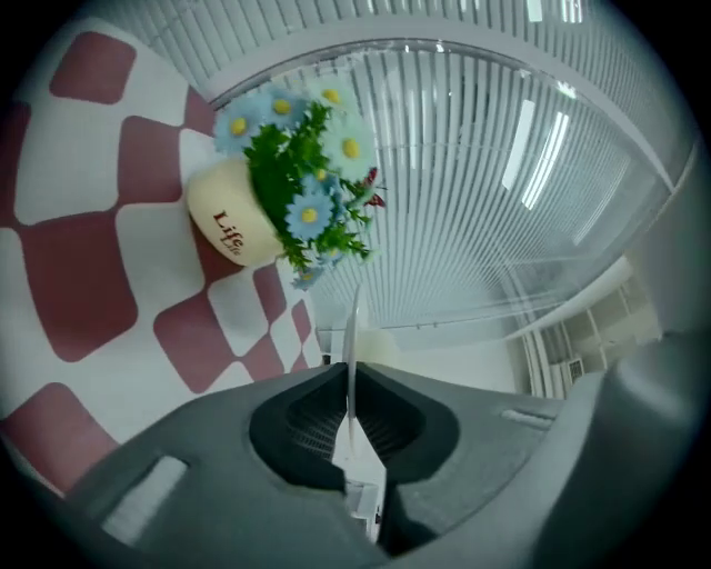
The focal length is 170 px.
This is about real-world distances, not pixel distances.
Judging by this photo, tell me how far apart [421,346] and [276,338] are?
1758 millimetres

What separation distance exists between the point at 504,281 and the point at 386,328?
681mm

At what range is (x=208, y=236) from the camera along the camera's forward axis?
135 millimetres

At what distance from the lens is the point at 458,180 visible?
0.266m

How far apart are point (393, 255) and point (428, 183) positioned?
215mm

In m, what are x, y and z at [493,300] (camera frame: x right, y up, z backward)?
(0.740, -0.090, -0.720)

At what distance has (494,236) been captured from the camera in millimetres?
377

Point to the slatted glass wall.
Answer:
[521,168]

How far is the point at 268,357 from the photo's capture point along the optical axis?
21.9 centimetres

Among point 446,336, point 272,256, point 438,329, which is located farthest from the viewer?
point 446,336

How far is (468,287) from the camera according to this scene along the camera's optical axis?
2.005 feet

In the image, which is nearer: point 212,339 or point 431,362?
point 212,339

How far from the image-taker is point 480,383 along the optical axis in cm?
163.9

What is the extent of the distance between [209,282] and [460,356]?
2452 millimetres

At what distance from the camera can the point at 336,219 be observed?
125mm

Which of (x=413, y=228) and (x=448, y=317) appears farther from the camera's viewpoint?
(x=448, y=317)

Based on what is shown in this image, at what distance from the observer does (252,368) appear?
0.184 metres

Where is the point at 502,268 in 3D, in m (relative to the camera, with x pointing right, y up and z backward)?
(0.559, 0.056, -0.497)
